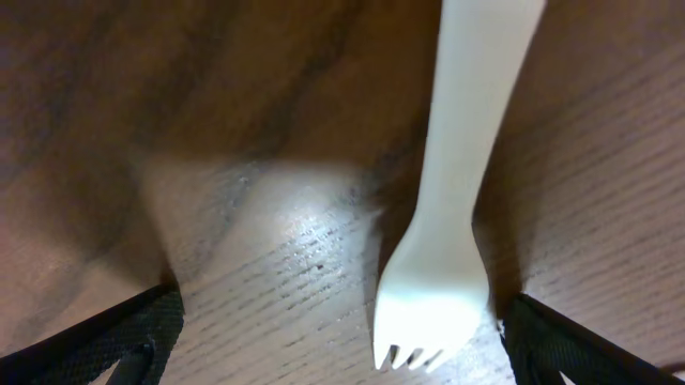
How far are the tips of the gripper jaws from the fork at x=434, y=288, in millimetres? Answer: Approximately 28 millimetres
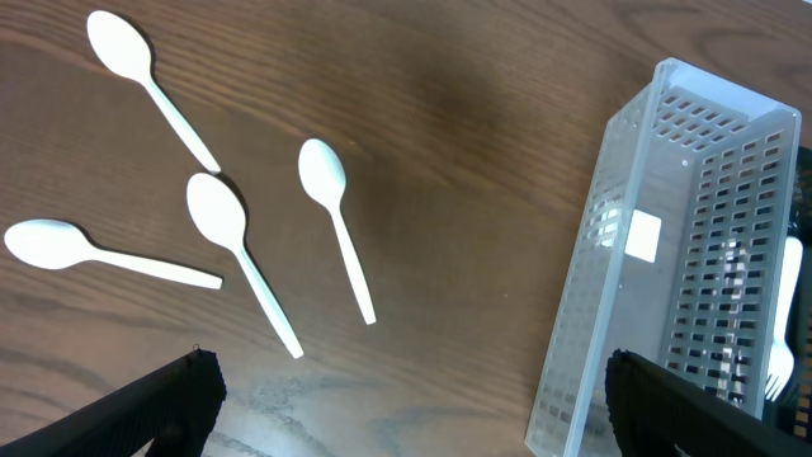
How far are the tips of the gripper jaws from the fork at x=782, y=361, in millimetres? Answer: Approximately 447 millimetres
